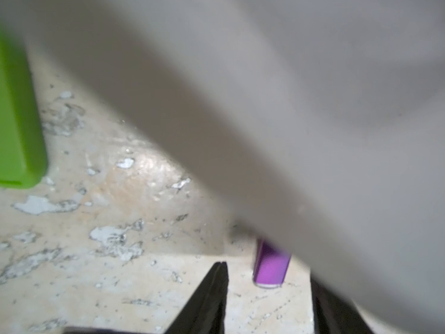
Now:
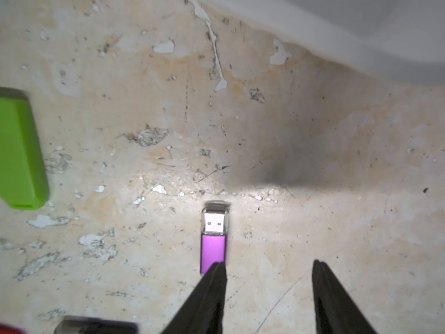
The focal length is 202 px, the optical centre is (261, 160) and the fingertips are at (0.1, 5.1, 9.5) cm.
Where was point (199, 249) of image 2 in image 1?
[254, 251]
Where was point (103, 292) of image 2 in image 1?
[120, 299]
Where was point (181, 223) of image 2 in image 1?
[235, 217]
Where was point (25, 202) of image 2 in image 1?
[11, 177]
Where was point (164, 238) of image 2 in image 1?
[210, 235]
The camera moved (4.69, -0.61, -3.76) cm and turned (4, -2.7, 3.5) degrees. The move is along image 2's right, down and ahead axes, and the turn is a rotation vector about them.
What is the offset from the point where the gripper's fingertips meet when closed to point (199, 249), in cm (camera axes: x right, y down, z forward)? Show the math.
Match in image 1: (254, 251)
Lens distortion: small
Without the rotation = (254, 251) rotated by (-4, 2.7, -3.5) degrees = (270, 269)
Shift in x = 270 - 199 = 71 px
Pixels from centre = 270 - 261 = 9 px
Depth = (focal length * move right - pixels from centre * move ahead) / shift = (202 * 4.69 - 9 * (-3.76)) / 71 = (947.38 - (-33.84)) / 71 = 981.22 / 71 = 13.8 cm
Right of the camera ≈ -4.3 cm
Down from the camera ≈ 5.7 cm
From the fingertips = (right, down, depth) - fingertips = (-4.3, 5.7, 13.8) - (0.1, 5.1, 9.5) = (-4.4, 0.6, 4.3) cm
Between the fingers? no
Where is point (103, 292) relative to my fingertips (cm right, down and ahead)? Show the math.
Match in image 1: (120, 299)
Lens distortion: small
Without the rotation = (120, 299) rotated by (-4, 2.7, -3.5) degrees = (136, 324)
Shift in x = 136 - 103 = 33 px
Pixels from centre = 136 - 261 = -125 px
Depth = (focal length * move right - pixels from centre * move ahead) / shift = (202 * 4.69 - (-125) * (-3.76)) / 33 = (947.38 - 470) / 33 = 477.38 / 33 = 14.5 cm
Right of the camera ≈ -11.4 cm
Down from the camera ≈ 8.9 cm
From the fingertips = (right, down, depth) - fingertips = (-11.4, 8.9, 14.5) - (0.1, 5.1, 9.5) = (-11.5, 3.8, 5.0) cm
Between the fingers? no
